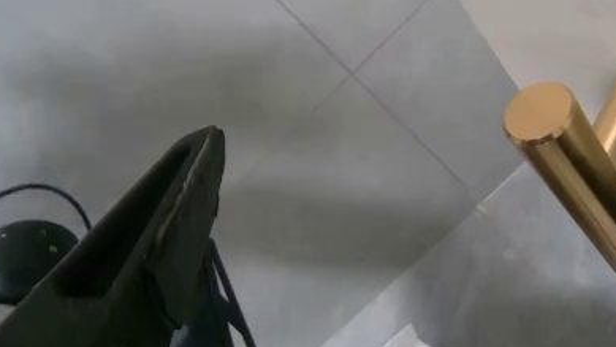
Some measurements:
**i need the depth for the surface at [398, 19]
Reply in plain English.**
It's about 0.624m away.

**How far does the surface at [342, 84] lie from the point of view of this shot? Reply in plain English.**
Somewhere near 0.661m.

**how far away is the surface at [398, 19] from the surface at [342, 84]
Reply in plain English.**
I get 0.107m.

